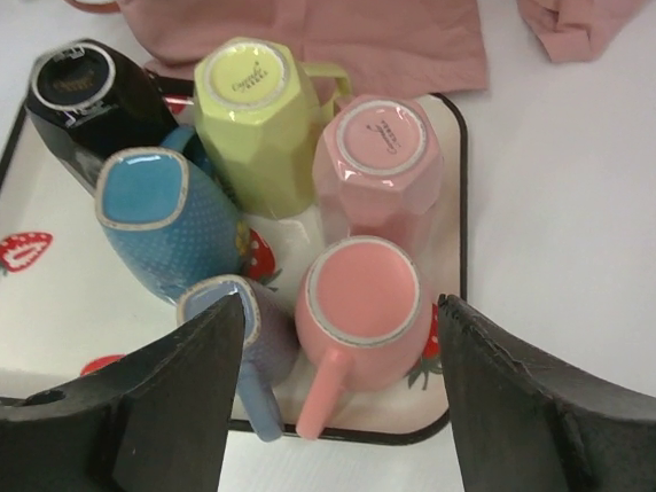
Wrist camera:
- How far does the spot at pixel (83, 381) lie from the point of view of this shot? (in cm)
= 8.6
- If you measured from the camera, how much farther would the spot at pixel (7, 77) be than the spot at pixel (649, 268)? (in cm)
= 8.9
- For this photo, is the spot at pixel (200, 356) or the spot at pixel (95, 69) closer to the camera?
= spot at pixel (200, 356)
